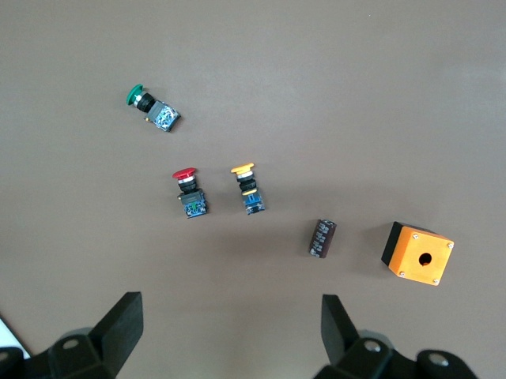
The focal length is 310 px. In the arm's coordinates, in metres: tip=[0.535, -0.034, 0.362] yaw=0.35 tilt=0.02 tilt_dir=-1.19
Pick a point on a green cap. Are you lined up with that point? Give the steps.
Green cap: at (136, 91)
Where the gripper would land: (246, 199)
Offset right in the image ≈ -0.164 m
Offset up in the image ≈ 0.169 m
Image right, in the arm's axes = (cos(yaw), sin(yaw)) = (cos(0.35), sin(0.35)) = (0.939, 0.343)
Image up, in the arm's axes = (-sin(yaw), cos(yaw)) = (-0.343, 0.939)
Move = offset right * image right + offset up * image up = -0.164 * (0.939, 0.343) + 0.169 * (-0.343, 0.939) = (-0.212, 0.102) m
Goal = tip + move = (0.535, -0.034) + (-0.212, 0.102) = (0.323, 0.068) m
Distance to move = sqrt((-0.212)^2 + 0.102^2) = 0.235 m
Lined up (within 0.02 m)? 0.235 >= 0.02, so no
